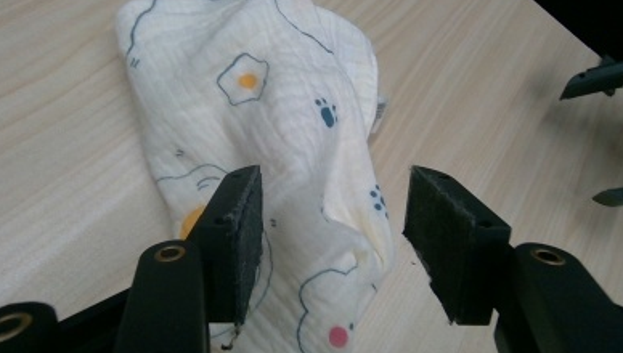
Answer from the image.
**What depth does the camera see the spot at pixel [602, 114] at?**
around 30.7 cm

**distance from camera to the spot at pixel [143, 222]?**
around 16.6 cm

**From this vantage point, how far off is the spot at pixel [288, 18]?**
around 18.1 cm

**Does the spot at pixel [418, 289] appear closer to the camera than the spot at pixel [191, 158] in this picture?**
no

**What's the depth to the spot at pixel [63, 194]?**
around 16.0 cm

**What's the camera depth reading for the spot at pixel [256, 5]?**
around 17.6 cm

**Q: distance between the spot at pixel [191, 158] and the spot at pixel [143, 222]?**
around 3.9 cm

